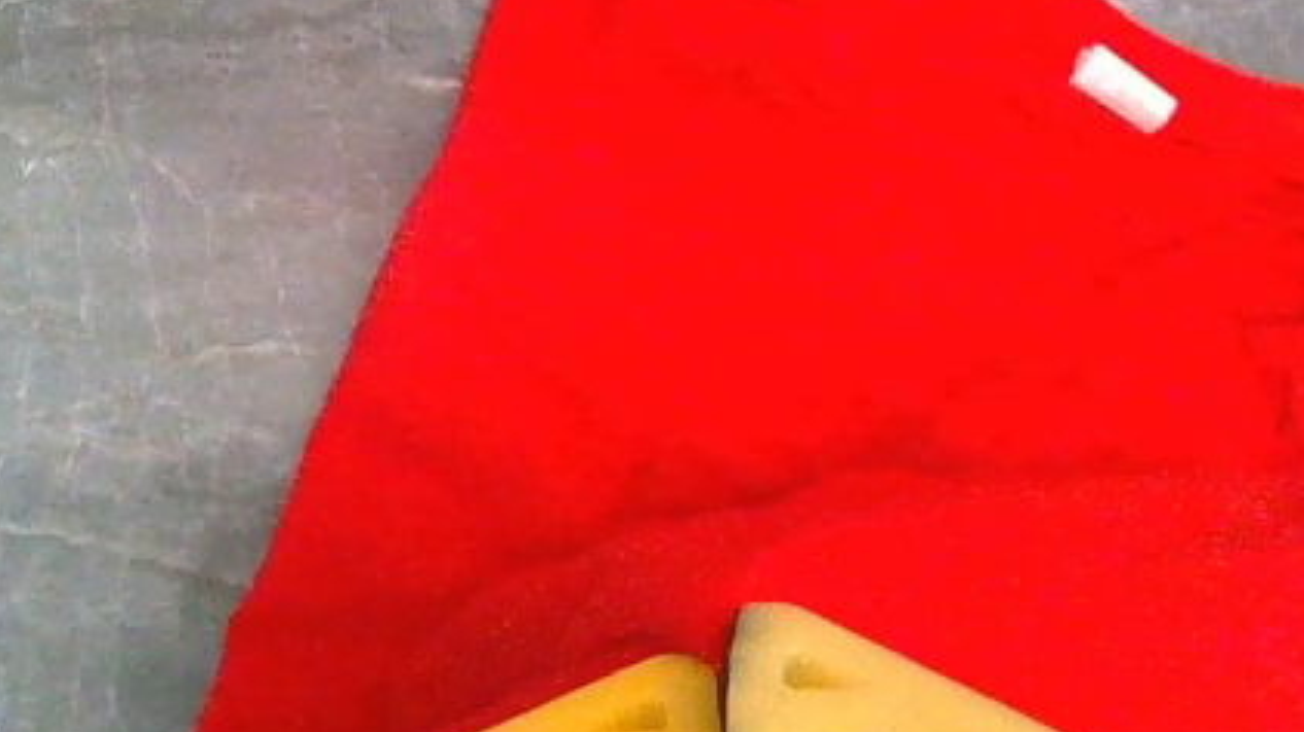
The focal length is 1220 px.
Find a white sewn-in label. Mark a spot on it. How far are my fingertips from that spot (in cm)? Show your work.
Where the fingertips would meet: at (723, 684), depth ≈ 9.4 cm
White sewn-in label: at (1126, 91), depth ≈ 29.7 cm
Forward = object depth - fingertip depth = 29.7 - 9.4 = 20.3 cm
Right of the fingertips ≈ 10.1 cm
Down from the fingertips ≈ -7.0 cm
Total distance = √(forward² + right² + down²) = √(20.3² + 10.1² + (-7.0)²) = 23.7 cm
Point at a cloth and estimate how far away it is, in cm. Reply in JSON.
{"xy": [780, 245], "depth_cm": 26.3}
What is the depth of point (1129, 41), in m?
0.31
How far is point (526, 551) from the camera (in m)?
0.23
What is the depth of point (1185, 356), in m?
0.29
